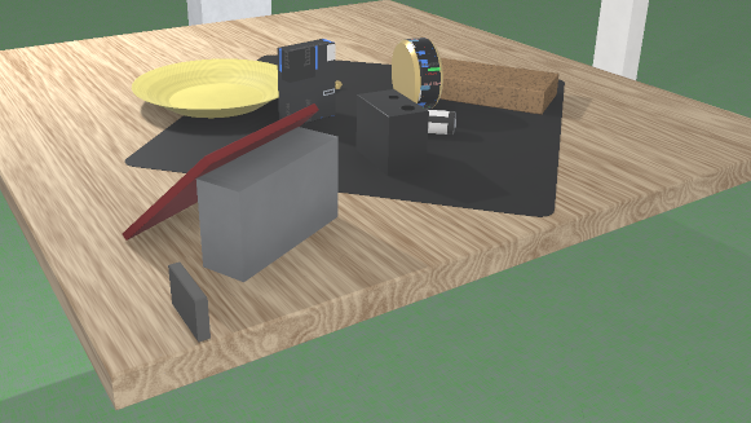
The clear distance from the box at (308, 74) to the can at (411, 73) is 0.083 metres.
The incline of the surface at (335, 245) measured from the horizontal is 0°.
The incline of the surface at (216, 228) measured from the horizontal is 90°.
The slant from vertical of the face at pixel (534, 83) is 89°.
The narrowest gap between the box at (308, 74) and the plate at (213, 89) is 0.010 metres.
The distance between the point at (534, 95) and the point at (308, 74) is 0.271 metres.
